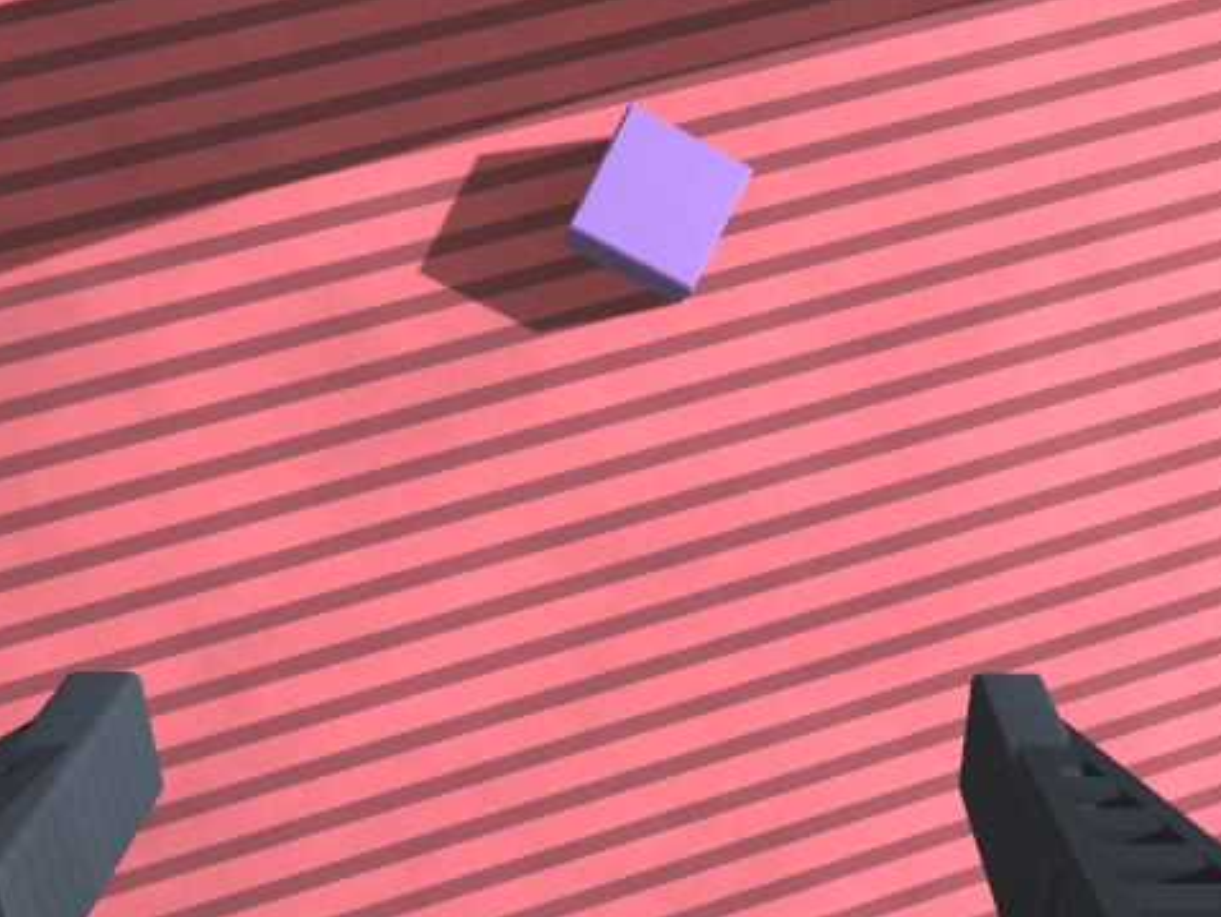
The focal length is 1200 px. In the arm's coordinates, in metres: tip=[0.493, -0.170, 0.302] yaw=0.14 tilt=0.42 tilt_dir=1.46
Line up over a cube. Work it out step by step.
Cube: pixel (655, 205)
Where the gripper would land: (554, 506)
Offset right in the image ~ 0.027 m
Offset up in the image ~ 0.085 m
Image right, in the arm's axes = (cos(yaw), sin(yaw)) = (cos(0.14), sin(0.14)) = (0.990, 0.140)
Image up, in the arm's axes = (-sin(yaw), cos(yaw)) = (-0.140, 0.990)
Move = offset right * image right + offset up * image up = 0.027 * (0.990, 0.140) + 0.085 * (-0.140, 0.990) = (0.015, 0.088) m
Goal = tip + move = (0.493, -0.170) + (0.015, 0.088) = (0.508, -0.082) m
Length of the move = sqrt(0.015**2 + 0.088**2) = 0.089 m
Lined up before moving (within 0.02 m)? 0.089 >= 0.02, so no
